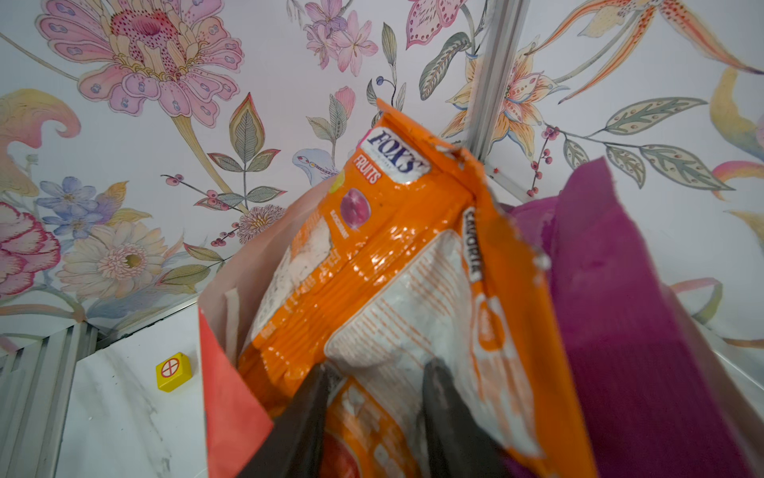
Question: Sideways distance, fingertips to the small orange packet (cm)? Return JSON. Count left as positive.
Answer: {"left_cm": -1.1}

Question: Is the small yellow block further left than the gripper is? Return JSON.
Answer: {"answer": true}

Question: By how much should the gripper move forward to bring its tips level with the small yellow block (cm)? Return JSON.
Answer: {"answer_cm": 15.5}

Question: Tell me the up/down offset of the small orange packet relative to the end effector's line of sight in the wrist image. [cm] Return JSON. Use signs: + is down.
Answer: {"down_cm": -4.0}

